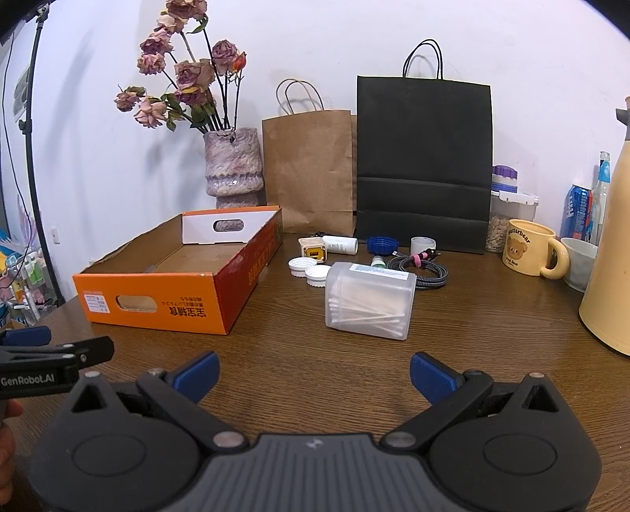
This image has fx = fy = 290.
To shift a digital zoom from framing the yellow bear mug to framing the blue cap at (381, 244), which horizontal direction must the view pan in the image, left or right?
Left
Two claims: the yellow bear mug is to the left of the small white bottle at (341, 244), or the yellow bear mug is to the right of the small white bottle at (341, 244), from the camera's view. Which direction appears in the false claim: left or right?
Left
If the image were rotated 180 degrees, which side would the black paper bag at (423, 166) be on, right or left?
Left
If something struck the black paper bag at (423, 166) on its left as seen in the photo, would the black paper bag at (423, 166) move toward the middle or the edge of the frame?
The edge
